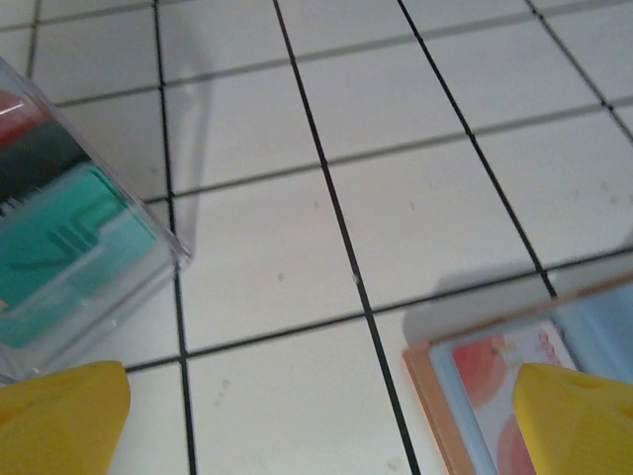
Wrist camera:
[request] Estimate how far from the lens the surface at (82, 319) is. In m, please. Tell me briefly.
[reply] That's 0.213 m.
[request] What's the straight distance from the surface at (598, 208) over to the surface at (82, 319) in m? Tell me briefly.
[reply] ~0.304 m
[request] I need to know which of the surface at (184, 129) and the surface at (213, 254) is farther from the camera. Tell me briefly.
[reply] It's the surface at (184, 129).
[request] How much farther than the surface at (602, 330) is the surface at (598, 208) from the camera in m? Tell me briefly.
[reply] The gap is 0.036 m.
